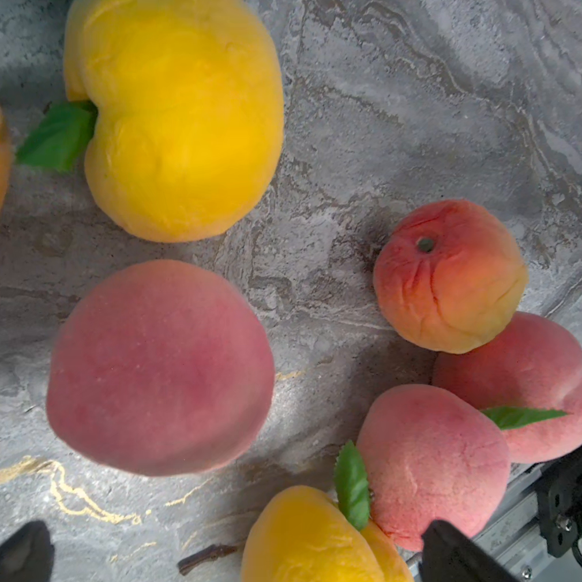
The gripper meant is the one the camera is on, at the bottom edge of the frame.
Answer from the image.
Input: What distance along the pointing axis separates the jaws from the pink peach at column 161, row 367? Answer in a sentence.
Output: Projected onto the approach axis, the distance from the fingertips to the pink peach at column 161, row 367 comes to 3.2 cm.
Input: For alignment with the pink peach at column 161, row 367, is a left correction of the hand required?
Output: yep
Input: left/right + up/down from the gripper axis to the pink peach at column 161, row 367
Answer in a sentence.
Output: The alignment correction needed for the pink peach at column 161, row 367 in the gripper's frame is 2.3 cm to the left and 2.8 cm up.
